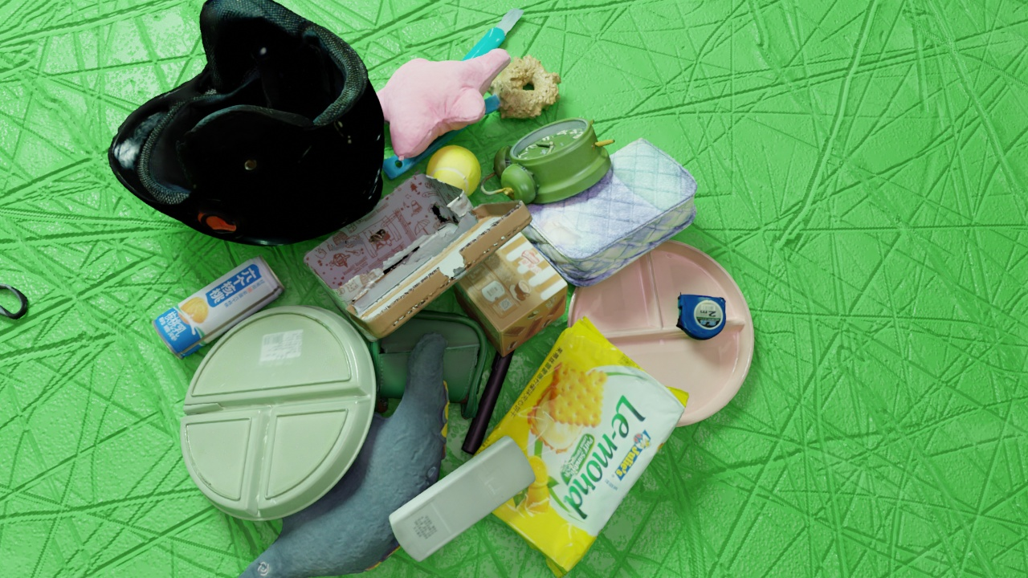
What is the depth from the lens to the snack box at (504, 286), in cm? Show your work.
Edge pixels: (475, 320), (549, 262)
Real size across the line of sight ~ 10.7 cm
Size in pixels = sqrt((549 - 475)**2 + (320 - 262)**2) = 94 px
Focal length ~ 740 px
Depth = focal length * real size / size in pixels = 740 * 10.7 / 94 = 84.2 cm
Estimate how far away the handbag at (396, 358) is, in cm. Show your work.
Edge pixels: (370, 350), (489, 350)
Real size across the line of sight ~ 13.3 cm
Size in pixels = 489 - 370 = 119 px
Depth = focal length * real size / size in pixels = 740 * 13.3 / 119 = 82.7 cm
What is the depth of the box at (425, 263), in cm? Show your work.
Edge pixels: (358, 328), (520, 202)
Real size across the line of sight ~ 20.8 cm
Size in pixels = sqrt((520 - 358)**2 + (328 - 202)**2) = 205 px
Depth = focal length * real size / size in pixels = 740 * 20.8 / 205 = 75.1 cm
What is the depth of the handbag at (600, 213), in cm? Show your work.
Edge pixels: (547, 260), (689, 171)
Real size across the line of sight ~ 19.8 cm
Size in pixels = sqrt((689 - 547)**2 + (260 - 171)**2) = 168 px
Depth = focal length * real size / size in pixels = 740 * 19.8 / 168 = 87.2 cm
